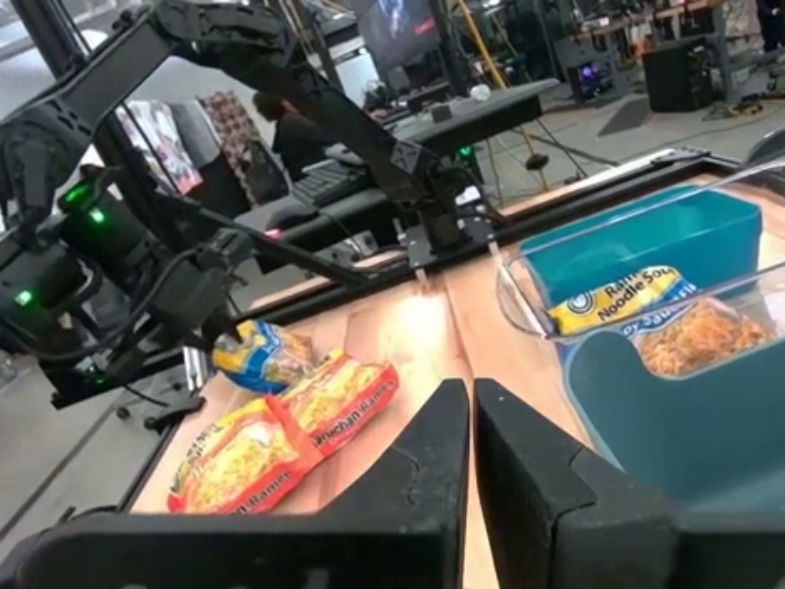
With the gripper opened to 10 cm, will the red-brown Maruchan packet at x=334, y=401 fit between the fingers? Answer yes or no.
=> Yes.
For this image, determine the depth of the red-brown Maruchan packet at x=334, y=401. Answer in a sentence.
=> Measured from the camera, the red-brown Maruchan packet at x=334, y=401 is 46.0 cm away.
